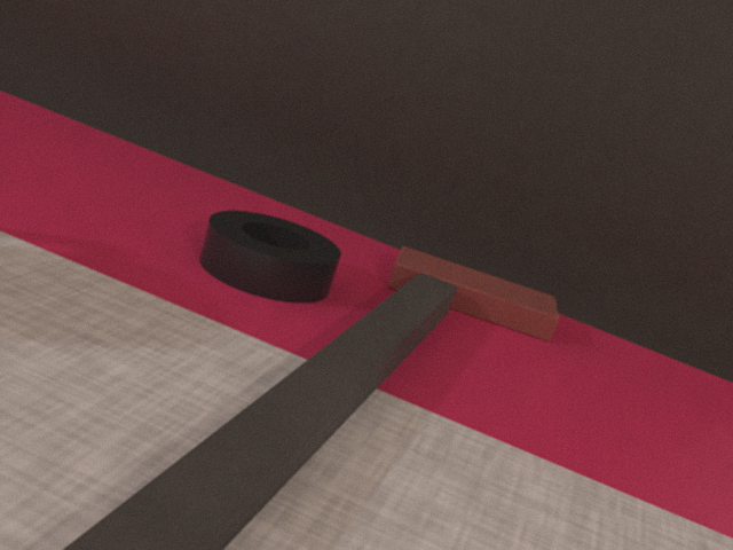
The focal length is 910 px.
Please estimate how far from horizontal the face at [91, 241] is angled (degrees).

0

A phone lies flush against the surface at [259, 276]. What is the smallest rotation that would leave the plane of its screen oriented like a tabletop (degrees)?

90

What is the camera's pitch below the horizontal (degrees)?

17

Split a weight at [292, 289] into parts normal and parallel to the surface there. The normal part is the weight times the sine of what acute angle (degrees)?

0

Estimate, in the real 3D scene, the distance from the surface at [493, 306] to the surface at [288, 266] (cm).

11.4

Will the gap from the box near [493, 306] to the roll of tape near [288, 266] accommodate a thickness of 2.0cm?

Yes

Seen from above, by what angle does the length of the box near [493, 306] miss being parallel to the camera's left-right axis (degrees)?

8

